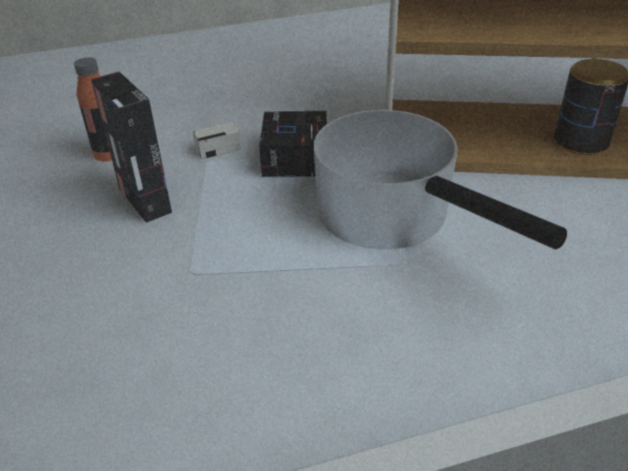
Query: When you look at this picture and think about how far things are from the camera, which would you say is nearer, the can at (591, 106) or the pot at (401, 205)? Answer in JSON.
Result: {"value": "pot"}
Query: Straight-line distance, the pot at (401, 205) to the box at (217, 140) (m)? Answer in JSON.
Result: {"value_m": 0.327}
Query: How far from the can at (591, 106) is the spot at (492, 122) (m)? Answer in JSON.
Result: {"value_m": 0.153}
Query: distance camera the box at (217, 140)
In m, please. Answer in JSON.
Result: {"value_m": 0.928}
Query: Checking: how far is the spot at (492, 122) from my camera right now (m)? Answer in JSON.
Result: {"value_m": 0.964}
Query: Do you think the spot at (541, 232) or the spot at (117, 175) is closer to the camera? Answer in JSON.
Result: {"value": "spot at (541, 232)"}
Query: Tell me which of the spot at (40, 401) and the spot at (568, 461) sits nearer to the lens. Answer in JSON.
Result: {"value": "spot at (568, 461)"}
